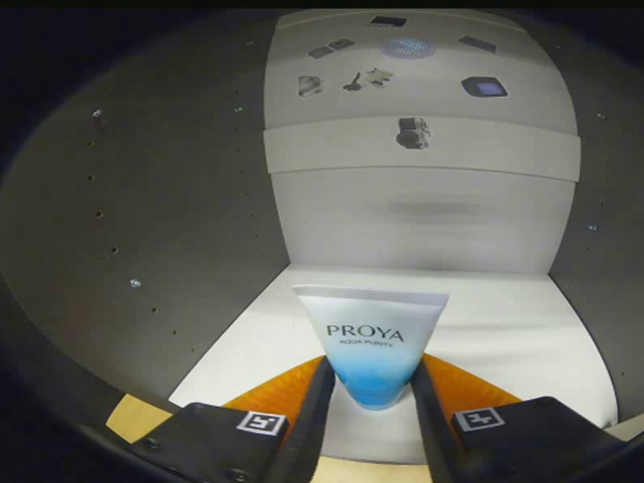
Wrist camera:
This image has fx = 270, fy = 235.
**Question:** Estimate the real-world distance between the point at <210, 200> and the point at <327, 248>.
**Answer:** Approximately 6.9 in

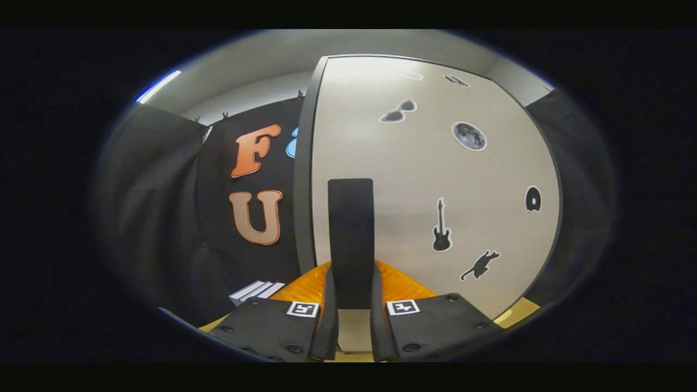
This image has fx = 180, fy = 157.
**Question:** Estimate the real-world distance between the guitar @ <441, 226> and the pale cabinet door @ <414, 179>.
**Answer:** Approximately 2.1 in

